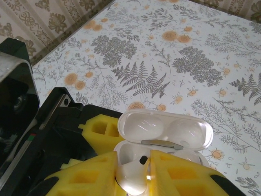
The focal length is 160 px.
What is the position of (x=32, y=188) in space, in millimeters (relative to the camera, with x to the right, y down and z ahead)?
(-58, 52, 91)

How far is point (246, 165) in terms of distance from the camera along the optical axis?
0.916 feet

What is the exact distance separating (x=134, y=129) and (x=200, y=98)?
0.289 metres

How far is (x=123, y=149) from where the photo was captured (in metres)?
0.102

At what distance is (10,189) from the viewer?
84 mm

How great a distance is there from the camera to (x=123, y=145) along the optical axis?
10.3 cm

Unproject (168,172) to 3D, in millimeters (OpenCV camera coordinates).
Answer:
(16, 32, 68)

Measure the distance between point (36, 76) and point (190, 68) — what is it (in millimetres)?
445

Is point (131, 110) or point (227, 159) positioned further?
point (227, 159)

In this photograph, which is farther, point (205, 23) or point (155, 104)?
point (205, 23)

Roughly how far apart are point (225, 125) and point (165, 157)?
292 mm

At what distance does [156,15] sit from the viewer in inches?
19.72

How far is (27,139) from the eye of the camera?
0.346 feet

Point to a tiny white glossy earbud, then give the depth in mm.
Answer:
(129,181), 80 mm

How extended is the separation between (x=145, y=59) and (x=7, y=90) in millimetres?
391

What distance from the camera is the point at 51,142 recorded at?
0.358 feet

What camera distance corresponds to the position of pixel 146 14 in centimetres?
51.2

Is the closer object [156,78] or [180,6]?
[156,78]
